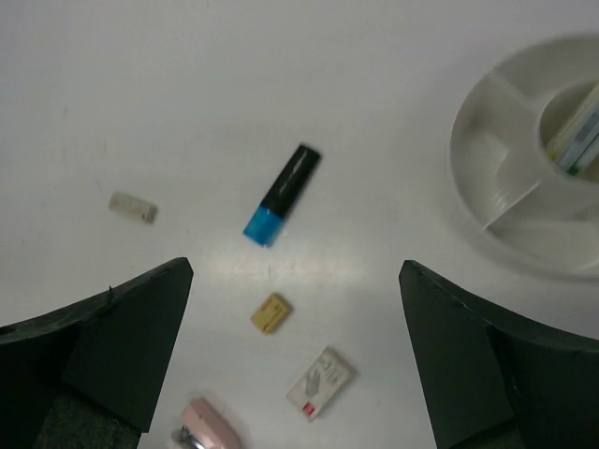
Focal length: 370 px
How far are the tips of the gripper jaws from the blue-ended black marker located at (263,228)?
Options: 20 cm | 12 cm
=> 20 cm
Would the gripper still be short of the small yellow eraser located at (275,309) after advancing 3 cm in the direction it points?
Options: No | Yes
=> Yes
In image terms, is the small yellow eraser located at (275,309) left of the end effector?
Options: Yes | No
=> Yes
